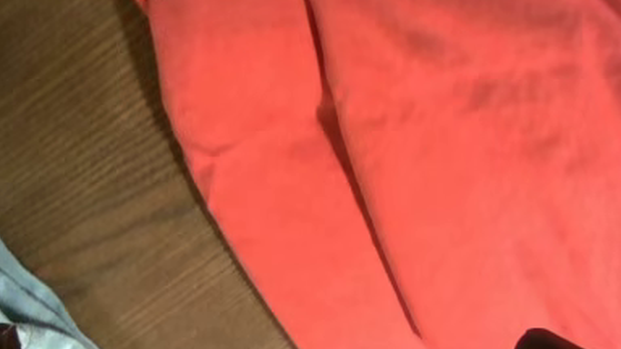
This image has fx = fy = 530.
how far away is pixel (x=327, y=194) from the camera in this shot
20.1 cm
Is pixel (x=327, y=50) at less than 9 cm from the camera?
nope
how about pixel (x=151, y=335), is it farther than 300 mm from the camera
nope
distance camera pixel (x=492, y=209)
22.0 cm
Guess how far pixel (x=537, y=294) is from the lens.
23.5 cm
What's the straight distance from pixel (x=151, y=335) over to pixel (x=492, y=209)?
14.6 cm
